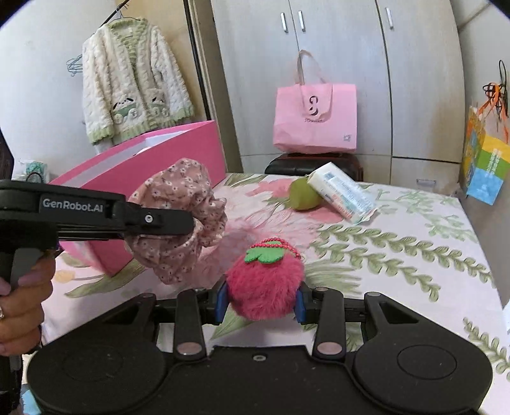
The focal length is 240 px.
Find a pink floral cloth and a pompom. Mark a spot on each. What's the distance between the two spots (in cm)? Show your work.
Pink floral cloth: at (183, 186), depth ~ 17.2 cm
Pompom: at (263, 291), depth ~ 11.8 cm
Gap across the image ~ 8.6 cm
Depth gap = 17.2 - 11.8 = 5.4 cm
Straight-line distance = sqrt(gap across the image**2 + depth gap**2) = sqrt(8.6**2 + 5.4**2) = 10.2 cm
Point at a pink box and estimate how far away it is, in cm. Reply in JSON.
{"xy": [123, 167], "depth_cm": 23.3}
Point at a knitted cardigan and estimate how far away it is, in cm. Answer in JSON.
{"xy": [135, 93], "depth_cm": 85.9}
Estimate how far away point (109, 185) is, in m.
0.220
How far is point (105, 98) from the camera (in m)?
0.760
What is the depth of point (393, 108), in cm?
74.3
